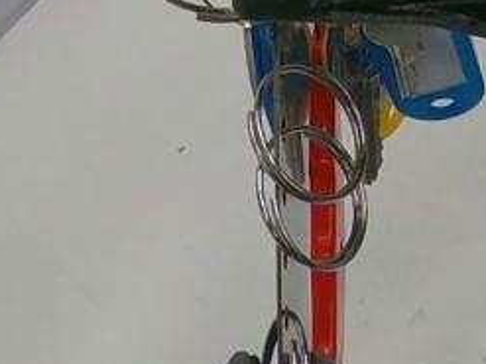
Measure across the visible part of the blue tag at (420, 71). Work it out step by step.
Actual size ~ 1.7 cm
Edges: (378, 71), (481, 71)
Size in the image = 481 - 378 = 103 px
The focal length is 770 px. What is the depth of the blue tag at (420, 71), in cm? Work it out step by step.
Distance = focal length * actual size / size in the image = 770 * 1.7 / 103 = 12.7 cm
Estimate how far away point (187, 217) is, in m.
0.567
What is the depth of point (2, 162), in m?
0.629
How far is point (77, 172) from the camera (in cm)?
60.8
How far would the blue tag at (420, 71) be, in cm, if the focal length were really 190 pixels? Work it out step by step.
Distance = focal length * actual size / size in the image = 190 * 1.7 / 103 = 3.1 cm
